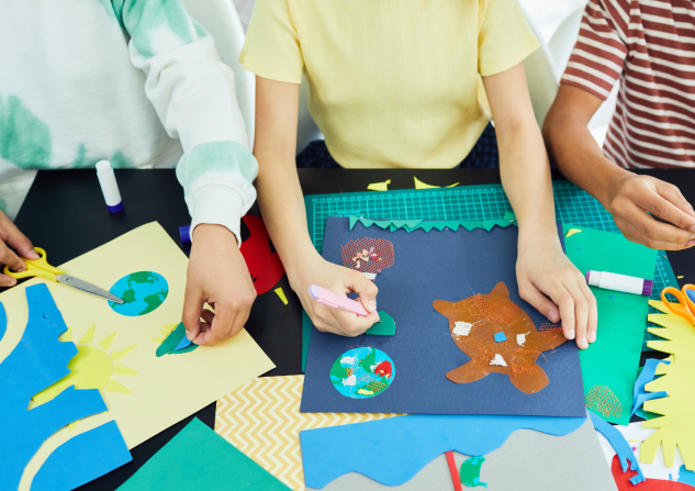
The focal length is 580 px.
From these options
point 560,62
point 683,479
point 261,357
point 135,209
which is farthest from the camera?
point 560,62

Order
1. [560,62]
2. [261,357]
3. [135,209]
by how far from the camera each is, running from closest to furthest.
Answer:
1. [261,357]
2. [135,209]
3. [560,62]

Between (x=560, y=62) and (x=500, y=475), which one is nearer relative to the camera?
(x=500, y=475)

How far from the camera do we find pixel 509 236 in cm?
85

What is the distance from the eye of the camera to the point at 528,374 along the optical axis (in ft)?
2.22

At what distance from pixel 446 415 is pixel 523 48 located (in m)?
0.63

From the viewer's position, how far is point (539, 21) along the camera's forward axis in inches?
102

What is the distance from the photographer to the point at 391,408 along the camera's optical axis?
0.66 m

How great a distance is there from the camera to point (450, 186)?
0.94 metres

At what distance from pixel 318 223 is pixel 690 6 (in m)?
0.75

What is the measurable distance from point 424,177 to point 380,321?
31 centimetres

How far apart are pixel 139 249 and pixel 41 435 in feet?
0.94

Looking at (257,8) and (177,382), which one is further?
(257,8)

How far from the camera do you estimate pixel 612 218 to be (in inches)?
34.4

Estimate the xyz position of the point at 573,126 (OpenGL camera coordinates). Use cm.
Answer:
(38, 20, -98)

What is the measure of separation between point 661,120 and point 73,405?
111 centimetres

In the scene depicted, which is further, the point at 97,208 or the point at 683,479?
the point at 97,208

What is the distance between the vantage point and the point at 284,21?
0.96 m

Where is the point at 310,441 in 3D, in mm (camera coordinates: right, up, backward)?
(-40, -212, -635)

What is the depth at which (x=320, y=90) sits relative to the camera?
41.2 inches

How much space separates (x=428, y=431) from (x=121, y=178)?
0.64 meters

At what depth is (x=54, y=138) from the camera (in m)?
0.99

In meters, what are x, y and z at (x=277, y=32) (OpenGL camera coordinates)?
(-0.11, 0.35, -0.96)
